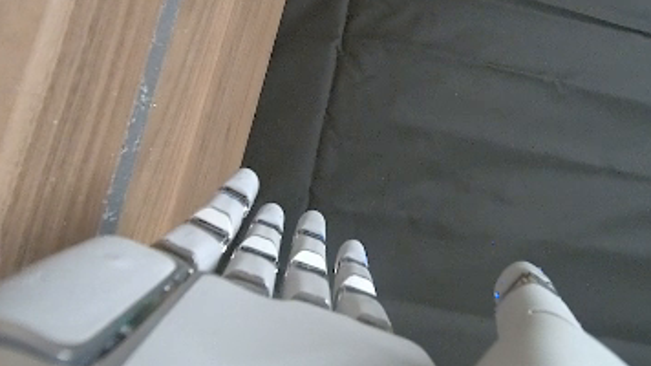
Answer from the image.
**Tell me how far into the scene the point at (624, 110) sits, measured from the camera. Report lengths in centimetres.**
Approximately 51.0 centimetres.

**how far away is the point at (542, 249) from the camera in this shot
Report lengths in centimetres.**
49.9 centimetres, roughly.

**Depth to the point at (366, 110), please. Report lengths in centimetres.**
Estimated at 50.9 centimetres.

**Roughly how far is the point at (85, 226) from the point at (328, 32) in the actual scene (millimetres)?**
380 millimetres or so.

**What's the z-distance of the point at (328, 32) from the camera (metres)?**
Around 0.517 metres.

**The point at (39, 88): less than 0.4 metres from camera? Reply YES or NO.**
YES

